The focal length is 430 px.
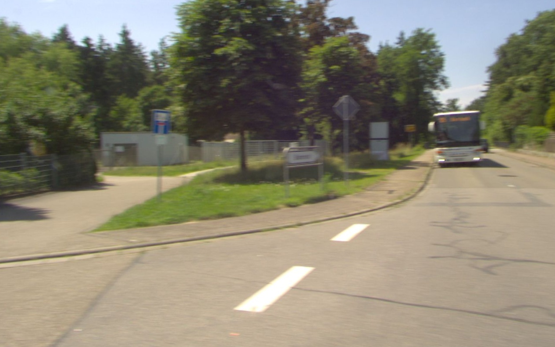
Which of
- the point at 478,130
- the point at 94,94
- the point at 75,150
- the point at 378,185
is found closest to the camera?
the point at 378,185

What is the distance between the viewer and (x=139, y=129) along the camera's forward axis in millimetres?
62801

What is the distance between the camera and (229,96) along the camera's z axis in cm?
1865

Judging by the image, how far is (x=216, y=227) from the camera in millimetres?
8139

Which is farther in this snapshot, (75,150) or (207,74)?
(75,150)

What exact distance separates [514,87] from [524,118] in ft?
60.7

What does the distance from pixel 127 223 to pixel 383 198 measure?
21.7ft

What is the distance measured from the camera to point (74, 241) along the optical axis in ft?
24.5

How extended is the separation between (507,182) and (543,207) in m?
6.59

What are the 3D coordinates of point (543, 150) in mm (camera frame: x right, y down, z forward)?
(22007, -1761, 33740)

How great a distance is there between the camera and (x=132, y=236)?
24.9 ft

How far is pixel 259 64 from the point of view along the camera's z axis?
18.2 meters

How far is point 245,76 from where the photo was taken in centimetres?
1721

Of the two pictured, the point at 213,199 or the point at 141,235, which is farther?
the point at 213,199

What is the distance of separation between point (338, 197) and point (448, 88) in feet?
189

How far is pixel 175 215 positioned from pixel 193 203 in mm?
1901

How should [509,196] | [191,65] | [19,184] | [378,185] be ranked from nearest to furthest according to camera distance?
1. [509,196]
2. [378,185]
3. [19,184]
4. [191,65]

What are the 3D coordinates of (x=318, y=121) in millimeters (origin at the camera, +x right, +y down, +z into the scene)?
(2313, -2866, 24161)

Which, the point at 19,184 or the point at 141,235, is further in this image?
the point at 19,184

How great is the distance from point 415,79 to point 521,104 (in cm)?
2053

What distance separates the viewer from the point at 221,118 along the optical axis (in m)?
18.9

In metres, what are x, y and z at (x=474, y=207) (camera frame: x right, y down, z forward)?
(4.60, 0.78, 9.71)

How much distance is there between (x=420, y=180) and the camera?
16443mm
